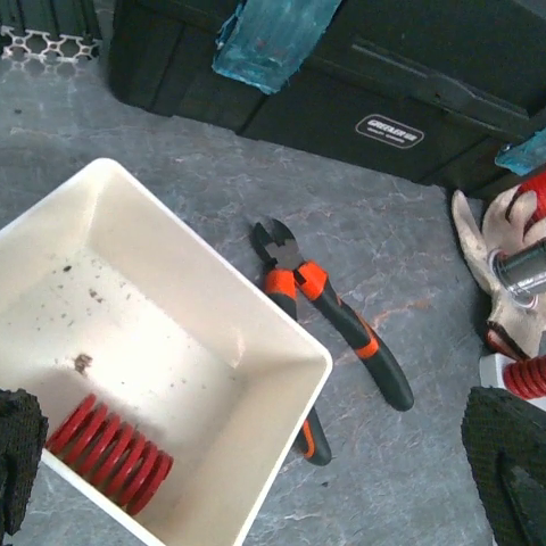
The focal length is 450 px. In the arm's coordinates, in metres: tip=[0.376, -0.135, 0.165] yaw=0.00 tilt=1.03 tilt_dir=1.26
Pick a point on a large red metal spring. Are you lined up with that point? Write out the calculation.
Large red metal spring: at (101, 448)
Going straight down, the gripper lands at: (137, 479)
Offset right in the image ≈ -0.017 m
Offset up in the image ≈ 0.012 m
Image right, in the arm's axes = (cos(yaw), sin(yaw)) = (cos(0.00), sin(0.00)) = (1.000, 0.000)
Image up, in the arm's axes = (-sin(yaw), cos(yaw)) = (0.000, 1.000)
Move = offset right × image right + offset up × image up = -0.017 × (1.000, 0.000) + 0.012 × (0.000, 1.000) = (-0.017, 0.012) m
Target = tip + move = (0.376, -0.135) + (-0.017, 0.012) = (0.359, -0.123) m
Distance to move = √((-0.017)² + 0.012²) = 0.021 m
Lined up (within 0.02 m)? 0.021 ≥ 0.02, so no
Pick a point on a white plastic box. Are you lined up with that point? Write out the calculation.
White plastic box: at (96, 273)
Going straight down, the gripper lands at: (137, 479)
Offset right in the image ≈ -0.032 m
Offset up in the image ≈ 0.107 m
Image right, in the arm's axes = (cos(yaw), sin(yaw)) = (cos(0.00), sin(0.00)) = (1.000, 0.000)
Image up, in the arm's axes = (-sin(yaw), cos(yaw)) = (0.000, 1.000)
Move = offset right × image right + offset up × image up = -0.032 × (1.000, 0.000) + 0.107 × (0.000, 1.000) = (-0.032, 0.107) m
Target = tip + move = (0.376, -0.135) + (-0.032, 0.107) = (0.344, -0.028) m
Distance to move = √((-0.032)² + 0.107²) = 0.112 m
Lined up (within 0.02 m)? 0.112 ≥ 0.02, so no
